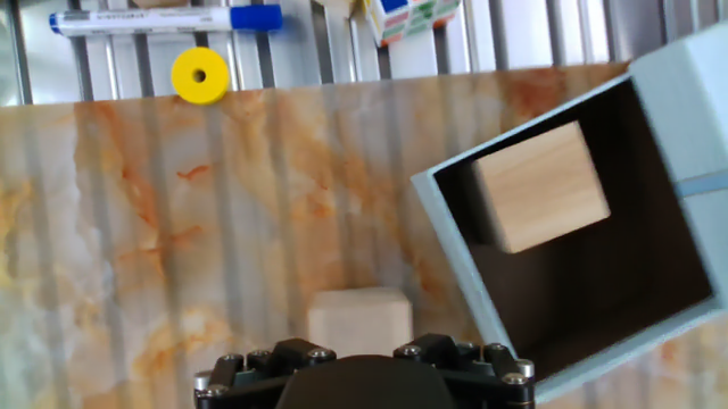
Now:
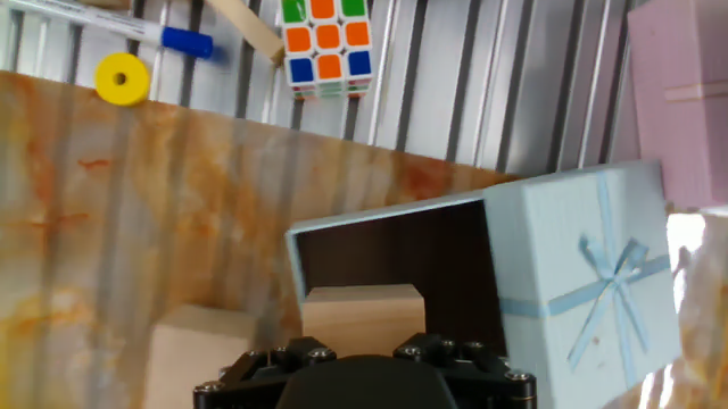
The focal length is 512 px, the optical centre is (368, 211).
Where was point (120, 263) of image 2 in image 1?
[244, 268]
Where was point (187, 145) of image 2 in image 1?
[280, 127]
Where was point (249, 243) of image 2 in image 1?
[370, 212]
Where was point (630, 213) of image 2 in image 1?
out of view
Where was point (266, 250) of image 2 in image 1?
[390, 215]
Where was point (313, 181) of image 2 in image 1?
[419, 128]
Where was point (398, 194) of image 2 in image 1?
[512, 116]
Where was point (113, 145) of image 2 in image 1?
[207, 148]
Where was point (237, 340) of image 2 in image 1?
[397, 306]
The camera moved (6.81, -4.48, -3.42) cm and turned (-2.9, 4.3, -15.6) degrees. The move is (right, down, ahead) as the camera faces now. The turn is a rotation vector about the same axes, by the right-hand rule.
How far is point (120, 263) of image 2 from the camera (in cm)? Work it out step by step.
In image 1: (244, 268)
Lens distortion: small
Corrected for the turn = (244, 268) rotated by (2.9, -4.3, 15.6) degrees = (196, 202)
Shift in x = 196 - 120 = 76 px
Pixels from centre = 196 - 368 = -172 px
Depth = (focal length * move right - pixels from centre * move ahead) / shift = (512 * 6.81 - (-172) * (-3.42)) / 76 = (3486.72 - 588.24) / 76 = 2898.48 / 76 = 38.1 cm
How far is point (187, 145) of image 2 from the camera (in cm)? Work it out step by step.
In image 1: (280, 127)
Lens distortion: small
Corrected for the turn = (280, 127) rotated by (2.9, -4.3, 15.6) degrees = (269, 73)
Shift in x = 269 - 187 = 82 px
Pixels from centre = 269 - 368 = -99 px
Depth = (focal length * move right - pixels from centre * move ahead) / shift = (512 * 6.81 - (-99) * (-3.42)) / 82 = (3486.72 - 338.58) / 82 = 3148.14 / 82 = 38.4 cm
